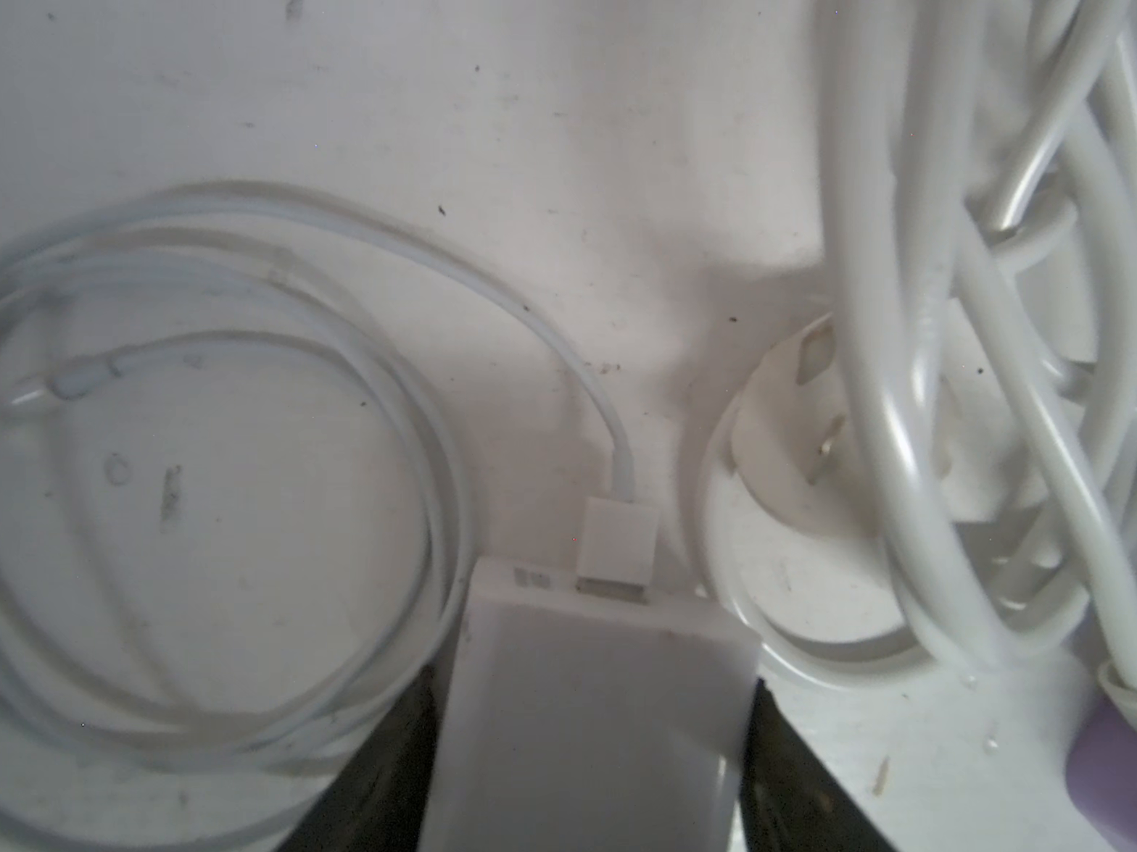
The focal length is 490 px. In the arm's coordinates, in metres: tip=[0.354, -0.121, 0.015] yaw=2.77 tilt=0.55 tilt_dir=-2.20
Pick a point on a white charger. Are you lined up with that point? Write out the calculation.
White charger: pixel (586, 753)
Where the gripper would land: (575, 706)
Gap right in the image ~ -0.001 m
Gap up in the image ~ 0.003 m
Image right, in the arm's axes = (cos(yaw), sin(yaw)) = (cos(2.77), sin(2.77)) = (-0.932, 0.363)
Image up, in the arm's axes = (-sin(yaw), cos(yaw)) = (-0.363, -0.932)
Move = gap right * image right + gap up * image up = -0.001 * (-0.932, 0.363) + 0.003 * (-0.363, -0.932) = (0.000, -0.003) m
New position = tip + move = (0.354, -0.121) + (0.000, -0.003) = (0.354, -0.124) m
Distance to move = sqrt(0.000**2 + (-0.003)**2) = 0.003 m
Lined up (within 0.02 m)? 0.003 < 0.02, so yes
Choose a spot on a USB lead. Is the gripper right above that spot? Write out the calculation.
USB lead: pixel (621, 452)
Where the gripper would land: (575, 706)
Gap right in the image ~ 0.011 m
Gap up in the image ~ 0.046 m
Image right, in the arm's axes = (cos(yaw), sin(yaw)) = (cos(2.77), sin(2.77)) = (-0.932, 0.363)
Image up, in the arm's axes = (-sin(yaw), cos(yaw)) = (-0.363, -0.932)
Move = gap right * image right + gap up * image up = 0.011 * (-0.932, 0.363) + 0.046 * (-0.363, -0.932) = (-0.027, -0.039) m
New position = tip + move = (0.354, -0.121) + (-0.027, -0.039) = (0.327, -0.160) m
Distance to move = sqrt((-0.027)**2 + (-0.039)**2) = 0.047 m
Lined up (within 0.02 m)? 0.047 >= 0.02, so no
